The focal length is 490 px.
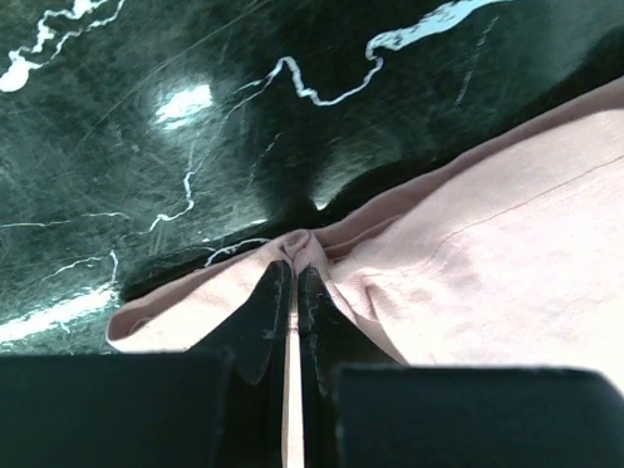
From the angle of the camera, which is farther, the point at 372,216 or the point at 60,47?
the point at 372,216

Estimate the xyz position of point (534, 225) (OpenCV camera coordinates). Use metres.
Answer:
(0.069, -0.003, 0.152)

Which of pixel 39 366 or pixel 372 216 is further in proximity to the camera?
pixel 372 216

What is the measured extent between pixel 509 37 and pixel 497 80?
11 mm

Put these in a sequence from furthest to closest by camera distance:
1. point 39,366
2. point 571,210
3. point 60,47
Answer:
point 571,210
point 60,47
point 39,366

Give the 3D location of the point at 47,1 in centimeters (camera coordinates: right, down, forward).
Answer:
(-6.1, -5.4, 10.9)

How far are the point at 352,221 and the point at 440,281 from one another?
0.04 metres

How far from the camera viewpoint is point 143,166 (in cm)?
13.8

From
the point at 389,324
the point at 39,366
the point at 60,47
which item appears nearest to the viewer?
the point at 39,366

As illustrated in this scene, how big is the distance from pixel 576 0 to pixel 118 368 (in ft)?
0.42

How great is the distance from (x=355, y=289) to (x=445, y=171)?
1.92 inches

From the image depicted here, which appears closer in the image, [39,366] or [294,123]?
[39,366]

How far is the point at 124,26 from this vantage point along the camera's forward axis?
0.11 metres

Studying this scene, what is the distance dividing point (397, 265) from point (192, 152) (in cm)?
7.2

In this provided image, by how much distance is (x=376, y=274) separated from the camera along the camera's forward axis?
0.521 feet

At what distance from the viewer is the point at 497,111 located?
13.2 cm

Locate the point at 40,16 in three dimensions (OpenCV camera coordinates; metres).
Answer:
(-0.064, -0.051, 0.111)

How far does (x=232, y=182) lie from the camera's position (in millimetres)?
143

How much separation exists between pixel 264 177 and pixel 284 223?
18 millimetres

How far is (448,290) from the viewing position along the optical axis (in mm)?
165

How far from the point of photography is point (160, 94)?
12.5 cm

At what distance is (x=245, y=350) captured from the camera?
0.08 metres

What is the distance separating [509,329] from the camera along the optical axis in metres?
0.18
